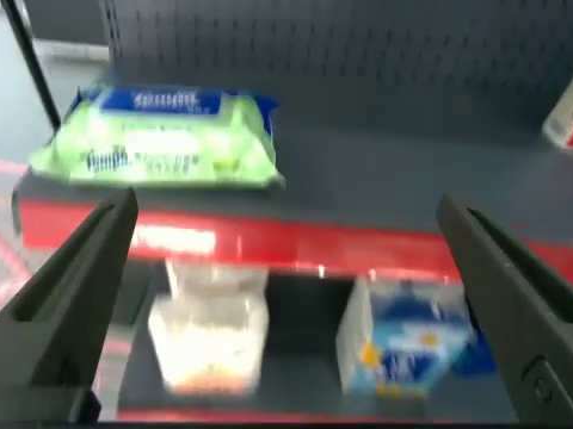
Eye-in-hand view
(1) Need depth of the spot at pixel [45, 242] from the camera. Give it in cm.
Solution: 33.3
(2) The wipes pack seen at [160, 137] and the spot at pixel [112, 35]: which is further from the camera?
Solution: spot at pixel [112, 35]
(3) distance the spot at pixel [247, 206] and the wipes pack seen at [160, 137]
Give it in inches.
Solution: 3.6
